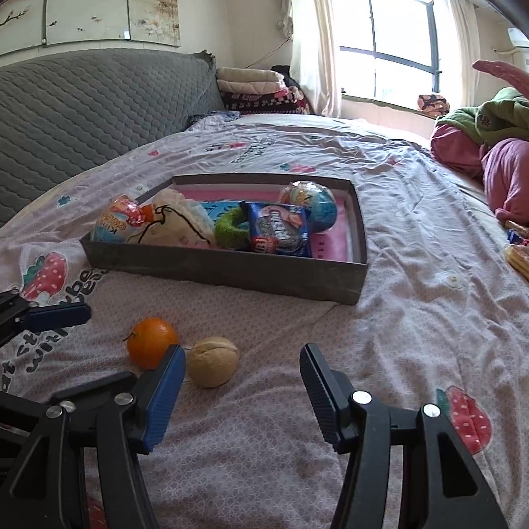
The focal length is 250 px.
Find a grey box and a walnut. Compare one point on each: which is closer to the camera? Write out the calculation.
Grey box: at (227, 269), depth ~ 20.1 cm
Walnut: at (213, 362), depth ~ 14.1 cm
Comparison: 14.1 < 20.1
Answer: walnut
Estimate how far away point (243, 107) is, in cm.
159.0
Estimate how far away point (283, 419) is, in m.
0.128
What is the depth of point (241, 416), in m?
0.132
